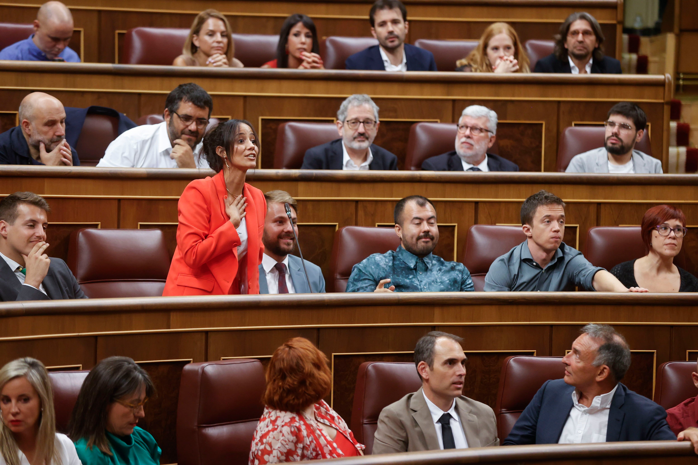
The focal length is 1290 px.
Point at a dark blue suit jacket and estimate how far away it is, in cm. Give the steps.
Location: (559, 407)
Endpoints: (518, 417), (665, 417)
Span in pixels = 665 - 518 = 147 px
Physical span: about 55.9 cm
Depth = focal length * physical span / span in pixels = 1290 * 55.9 / 147 = 490.6 cm
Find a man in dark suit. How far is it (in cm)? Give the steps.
Location: (592, 399)
Endpoints: (504, 441), (649, 399)
Span in pixels = sqrt((649 - 504)^2 + (441 - 399)^2) = 151 px
Physical span: about 57.7 cm
Depth = focal length * physical span / span in pixels = 1290 * 57.7 / 151 = 492.9 cm
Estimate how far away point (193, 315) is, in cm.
505.3
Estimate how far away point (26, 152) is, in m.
6.100
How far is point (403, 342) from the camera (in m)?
5.302
